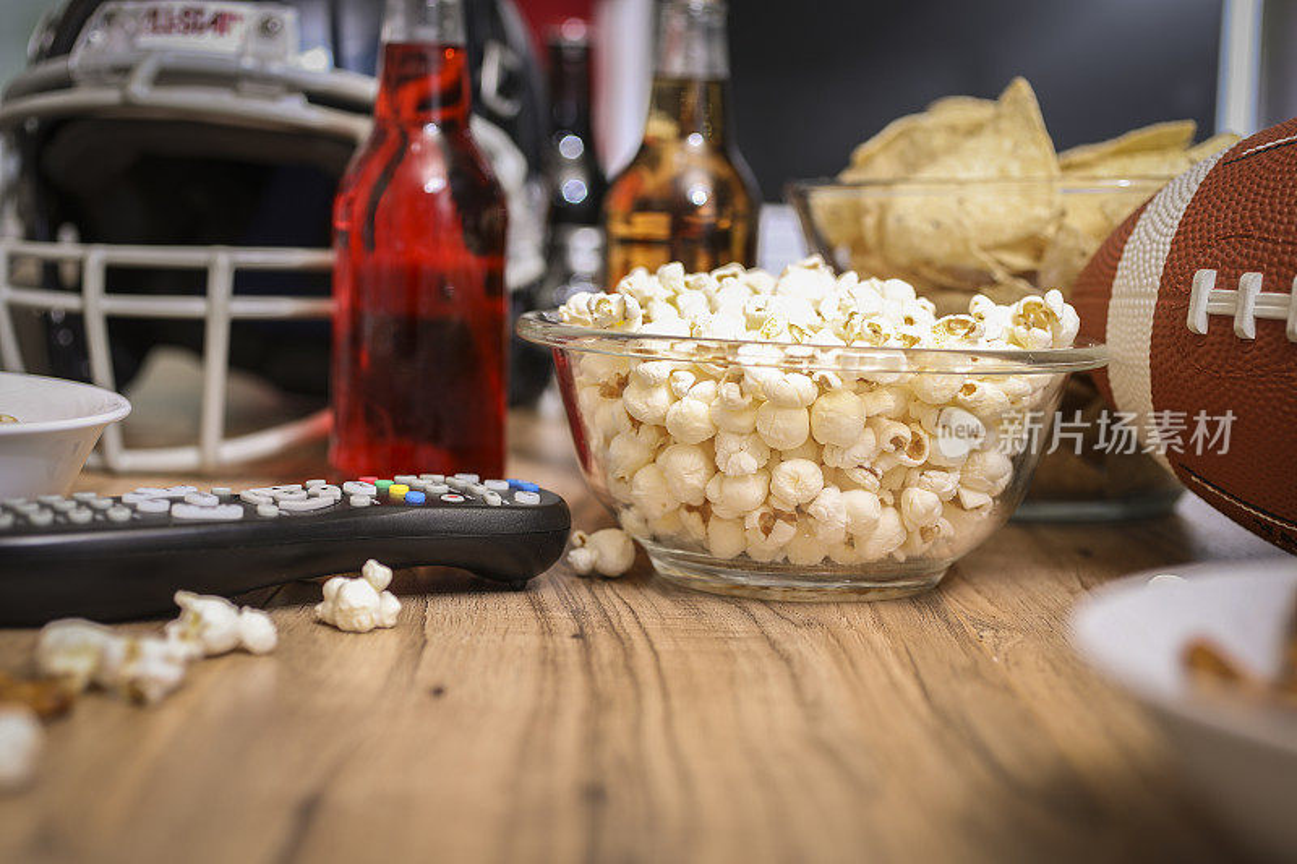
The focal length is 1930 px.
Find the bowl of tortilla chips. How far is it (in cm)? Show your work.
Position in the image: (1007, 247)
Endpoints: (923, 114), (1166, 509)
Size in pixels = √((1166 - 923)² + (509 - 114)²) = 464 px
Physical size ≈ 19.6 cm
Depth = focal length × physical size / size in pixels = 1930 × 19.6 / 464 = 81.5 cm
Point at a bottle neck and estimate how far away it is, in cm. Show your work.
Position in the image: (569, 88)
Endpoints: (568, 42), (573, 133)
Size in pixels = √((573 - 568)² + (133 - 42)²) = 91 px
Physical size ≈ 5.3 cm
Depth = focal length × physical size / size in pixels = 1930 × 5.3 / 91 = 112.4 cm
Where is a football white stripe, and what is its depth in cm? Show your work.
Position in the image: (1145, 294)
Endpoints: (1119, 407), (1197, 164)
Size in pixels = √((1197 - 1119)² + (407 - 164)²) = 255 px
Physical size ≈ 9.6 cm
Depth = focal length × physical size / size in pixels = 1930 × 9.6 / 255 = 72.7 cm
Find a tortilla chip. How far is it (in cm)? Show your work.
Position in the image: (983, 205)
Endpoints: (902, 265), (1044, 128)
Size in pixels = √((1044 - 902)² + (265 - 128)²) = 197 px
Physical size ≈ 8.2 cm
Depth = focal length × physical size / size in pixels = 1930 × 8.2 / 197 = 80.3 cm
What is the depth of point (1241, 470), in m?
0.684
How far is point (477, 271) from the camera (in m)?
0.796
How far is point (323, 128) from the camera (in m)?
0.834
